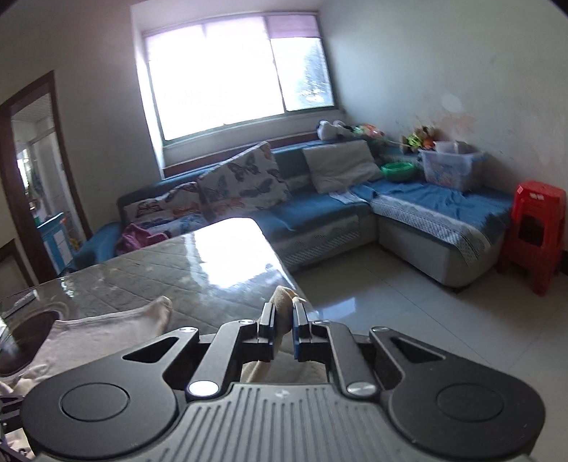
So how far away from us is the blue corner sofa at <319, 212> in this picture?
That's 162.9 centimetres.

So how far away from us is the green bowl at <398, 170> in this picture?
That's 179.3 centimetres.

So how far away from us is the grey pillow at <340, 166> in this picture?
That's 209.7 centimetres.

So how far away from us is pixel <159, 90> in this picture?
That's 232.7 centimetres.

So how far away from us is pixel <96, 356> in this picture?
That's 28.9 centimetres.

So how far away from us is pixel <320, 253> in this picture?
That's 162.3 centimetres.

